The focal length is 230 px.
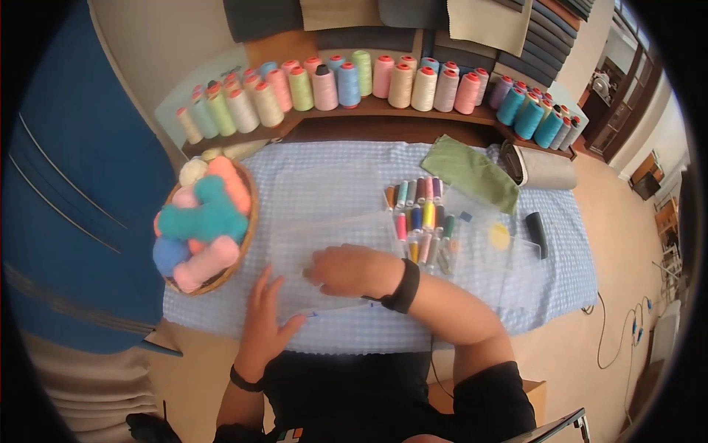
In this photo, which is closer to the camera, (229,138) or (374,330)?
(374,330)

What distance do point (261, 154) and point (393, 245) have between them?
0.408 m

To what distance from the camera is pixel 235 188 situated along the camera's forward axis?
1.332 ft

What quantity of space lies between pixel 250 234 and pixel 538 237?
626mm

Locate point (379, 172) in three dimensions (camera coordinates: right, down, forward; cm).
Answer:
(7.0, -11.7, 51.4)

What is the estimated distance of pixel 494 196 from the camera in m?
0.441

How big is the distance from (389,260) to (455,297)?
10.9 cm

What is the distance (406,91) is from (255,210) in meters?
0.412

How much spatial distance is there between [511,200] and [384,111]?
1.179ft

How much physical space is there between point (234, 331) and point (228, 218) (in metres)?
0.221

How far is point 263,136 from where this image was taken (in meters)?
0.479

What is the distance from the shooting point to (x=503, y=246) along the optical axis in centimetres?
41.2

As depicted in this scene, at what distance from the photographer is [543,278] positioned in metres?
0.368

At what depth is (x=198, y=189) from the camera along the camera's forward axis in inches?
14.25

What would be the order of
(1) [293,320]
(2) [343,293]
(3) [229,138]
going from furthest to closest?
(3) [229,138]
(1) [293,320]
(2) [343,293]

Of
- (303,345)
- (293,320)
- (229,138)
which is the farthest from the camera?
(229,138)

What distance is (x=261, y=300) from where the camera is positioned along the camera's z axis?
0.339 meters

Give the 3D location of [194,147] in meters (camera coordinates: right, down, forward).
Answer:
(-0.419, -0.205, 0.486)

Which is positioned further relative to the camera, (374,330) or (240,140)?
(240,140)

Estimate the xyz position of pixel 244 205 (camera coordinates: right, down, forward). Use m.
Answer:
(-0.200, -0.033, 0.402)

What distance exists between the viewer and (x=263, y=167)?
54.1cm

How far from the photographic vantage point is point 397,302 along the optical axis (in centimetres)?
26.3
